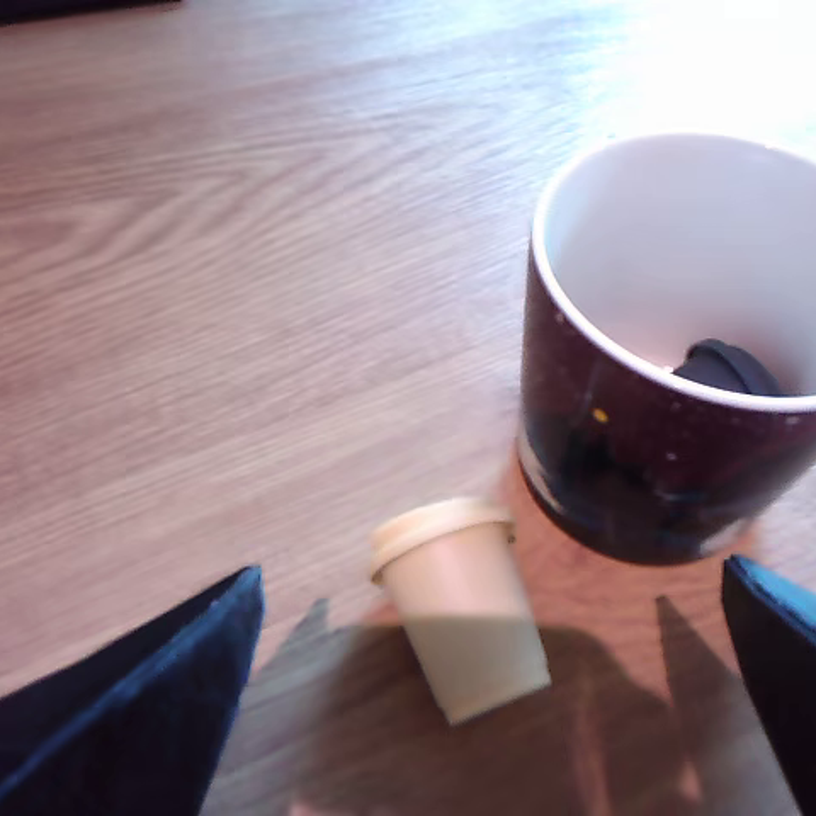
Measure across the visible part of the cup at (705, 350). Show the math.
Actual size ≈ 7.9 cm
Edges: (546, 191), (815, 460)
Apparent size = sqrt((815 - 546)^2 + (460 - 191)^2) = 380 px
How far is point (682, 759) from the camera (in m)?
0.173
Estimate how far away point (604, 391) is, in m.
0.150
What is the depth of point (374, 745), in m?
0.172
